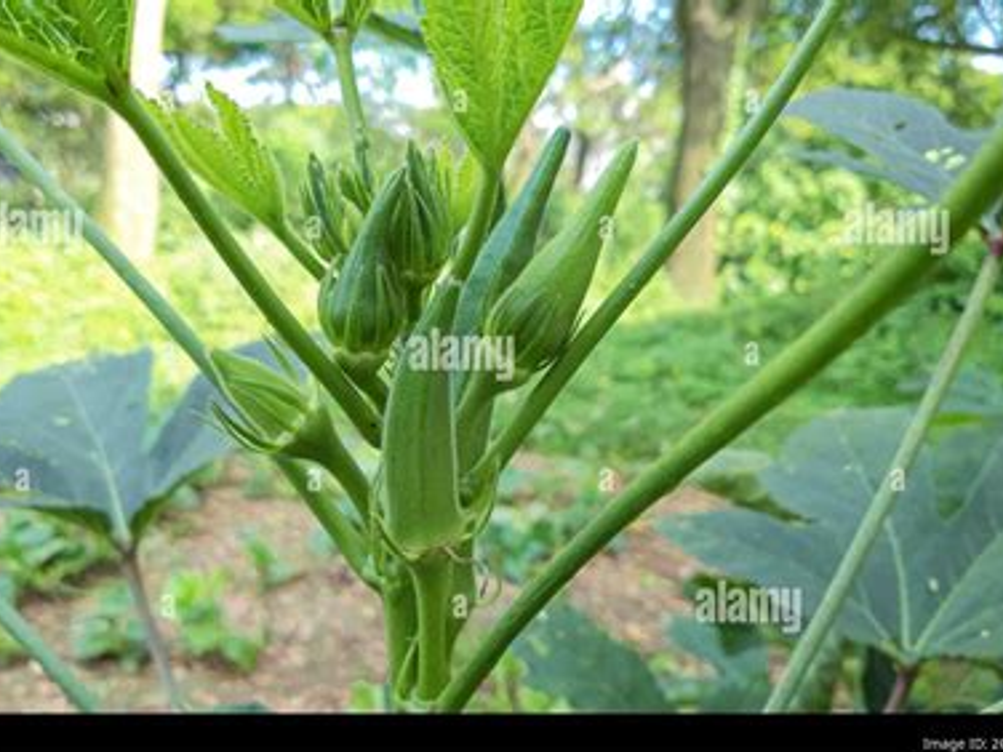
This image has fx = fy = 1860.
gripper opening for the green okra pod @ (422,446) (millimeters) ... 22
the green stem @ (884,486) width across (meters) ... 0.007
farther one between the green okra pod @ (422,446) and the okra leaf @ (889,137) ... okra leaf
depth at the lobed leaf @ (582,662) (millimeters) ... 924
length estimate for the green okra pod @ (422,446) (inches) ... 3.4
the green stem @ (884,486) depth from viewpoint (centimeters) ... 73.1
